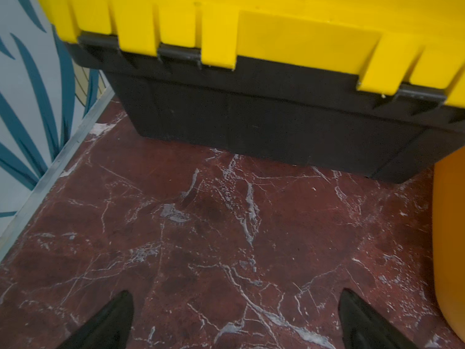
[INFO] distance from fingertips to the yellow tray near (452, 43): 17 cm
